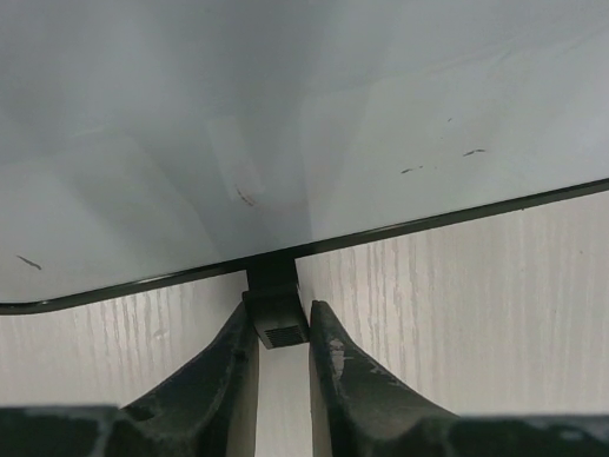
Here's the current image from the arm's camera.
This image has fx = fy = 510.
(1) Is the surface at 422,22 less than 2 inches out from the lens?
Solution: No
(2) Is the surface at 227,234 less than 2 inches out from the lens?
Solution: No
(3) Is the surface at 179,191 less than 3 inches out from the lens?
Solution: No
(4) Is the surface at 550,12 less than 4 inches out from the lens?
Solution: Yes
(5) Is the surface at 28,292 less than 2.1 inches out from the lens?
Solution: No
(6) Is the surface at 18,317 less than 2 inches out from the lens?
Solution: No
